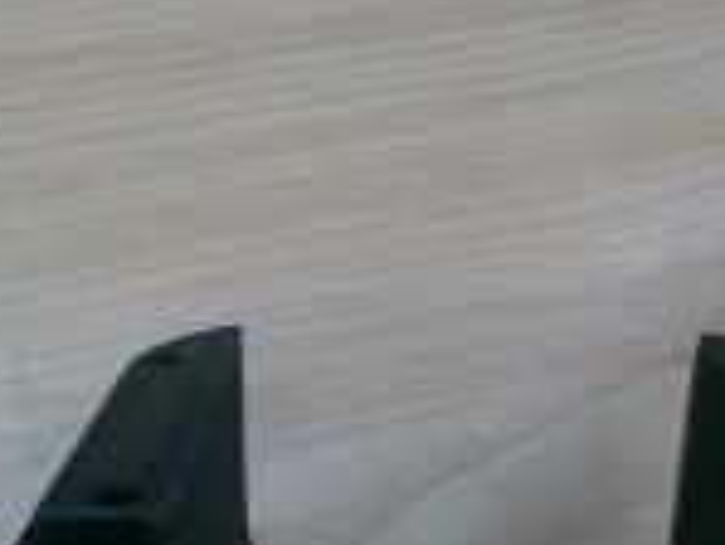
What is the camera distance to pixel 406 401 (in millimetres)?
126

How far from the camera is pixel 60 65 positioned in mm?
156

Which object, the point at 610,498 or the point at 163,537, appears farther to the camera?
the point at 610,498

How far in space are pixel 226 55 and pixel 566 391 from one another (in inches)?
2.80

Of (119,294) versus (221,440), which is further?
(119,294)

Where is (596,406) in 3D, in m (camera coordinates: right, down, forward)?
(0.028, 0.016, 0.127)

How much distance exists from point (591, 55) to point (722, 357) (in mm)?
83

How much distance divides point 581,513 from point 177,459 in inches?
2.29

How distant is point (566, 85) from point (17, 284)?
82mm

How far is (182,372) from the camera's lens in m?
0.091

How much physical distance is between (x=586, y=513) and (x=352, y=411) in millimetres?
30

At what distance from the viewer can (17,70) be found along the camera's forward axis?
15.5 cm

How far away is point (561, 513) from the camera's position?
4.66 inches

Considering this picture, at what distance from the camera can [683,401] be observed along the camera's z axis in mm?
127

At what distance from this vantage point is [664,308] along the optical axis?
0.443ft

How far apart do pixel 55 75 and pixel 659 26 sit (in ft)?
0.296

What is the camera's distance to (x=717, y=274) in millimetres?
138

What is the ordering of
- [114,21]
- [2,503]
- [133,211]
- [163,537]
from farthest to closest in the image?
[114,21] → [133,211] → [2,503] → [163,537]

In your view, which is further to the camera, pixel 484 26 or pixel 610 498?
pixel 484 26

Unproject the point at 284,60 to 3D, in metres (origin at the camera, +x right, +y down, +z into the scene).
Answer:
(-0.011, -0.030, 0.158)

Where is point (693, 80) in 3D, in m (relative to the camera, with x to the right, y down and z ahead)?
(0.049, -0.028, 0.159)

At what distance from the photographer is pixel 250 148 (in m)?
0.149

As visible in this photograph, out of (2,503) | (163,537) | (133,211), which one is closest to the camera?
(163,537)
